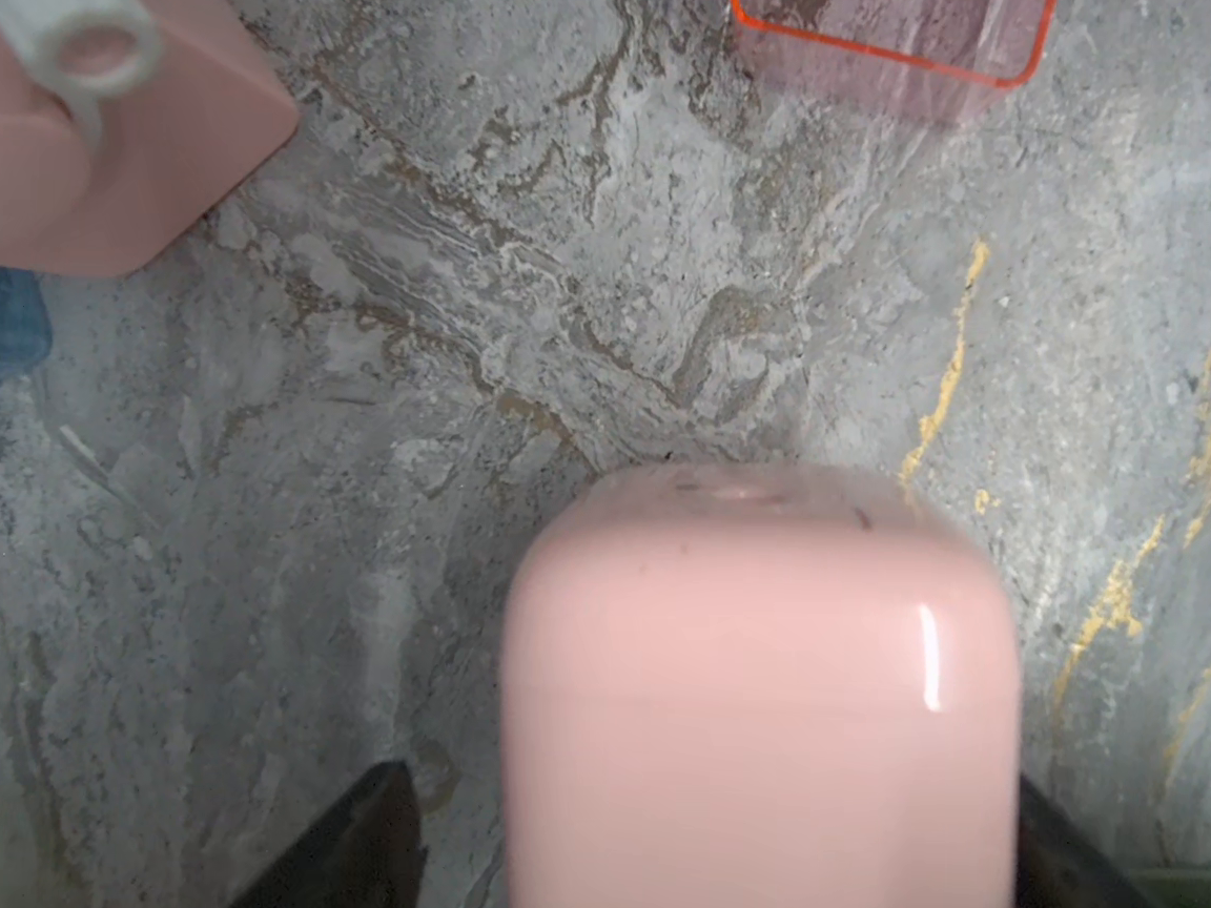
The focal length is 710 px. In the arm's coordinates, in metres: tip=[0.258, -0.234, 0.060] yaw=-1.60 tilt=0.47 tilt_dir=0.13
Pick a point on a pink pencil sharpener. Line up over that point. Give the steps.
Pink pencil sharpener: pixel (758, 748)
Going straight down, the gripper lands at: (697, 804)
Gap right in the image: about 0.008 m
Gap up in the image: about 0.021 m
Image right, in the arm's axes = (cos(yaw), sin(yaw)) = (cos(-1.60), sin(-1.60)) = (-0.029, -1.000)
Image up, in the arm's axes = (-sin(yaw), cos(yaw)) = (1.000, -0.029)
Move = gap right * image right + gap up * image up = 0.008 * (-0.029, -1.000) + 0.021 * (1.000, -0.029) = (0.021, -0.009) m
Goal = tip + move = (0.258, -0.234) + (0.021, -0.009) = (0.279, -0.243) m
Length of the move = sqrt(0.021^2 + (-0.009)^2) = 0.023 m
Lined up before moving (within 0.02 m)? 0.023 >= 0.02, so no
